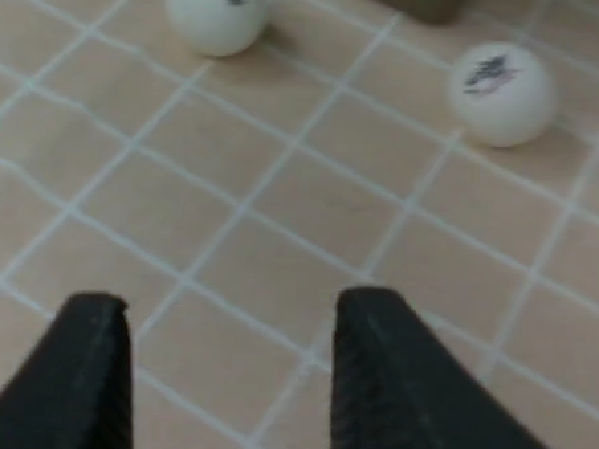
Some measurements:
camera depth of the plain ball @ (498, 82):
44.1 cm
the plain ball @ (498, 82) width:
3.6 cm
